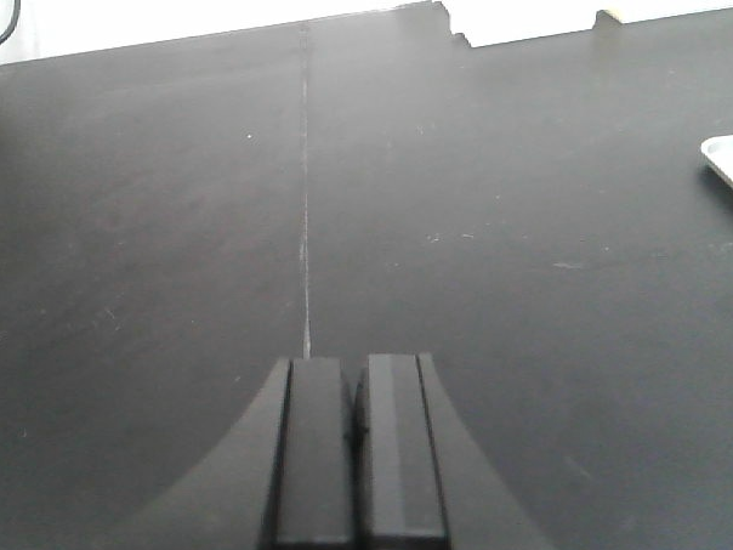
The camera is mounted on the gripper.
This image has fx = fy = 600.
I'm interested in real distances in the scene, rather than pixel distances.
the spot at (515, 225)–the spot at (35, 34) distance: 719 millimeters.
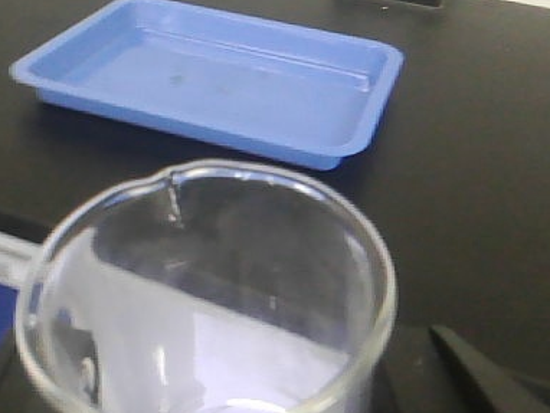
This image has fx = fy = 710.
the spot at (326, 161)–the spot at (311, 176) distance: 16 millimeters.
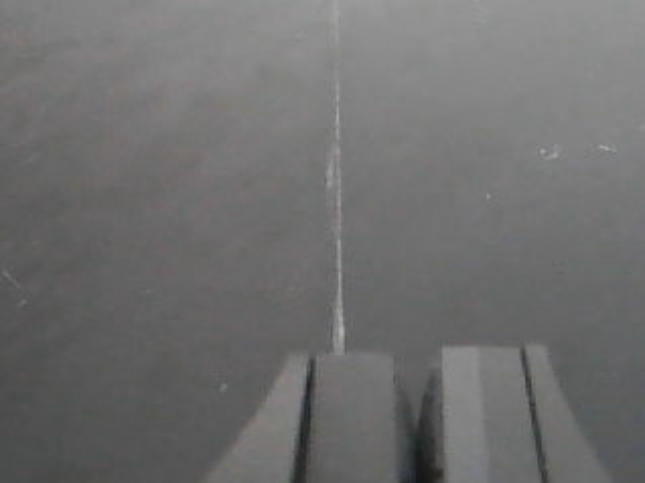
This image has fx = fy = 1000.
the spot at (282, 443)–the spot at (220, 3) distance: 441 millimeters.
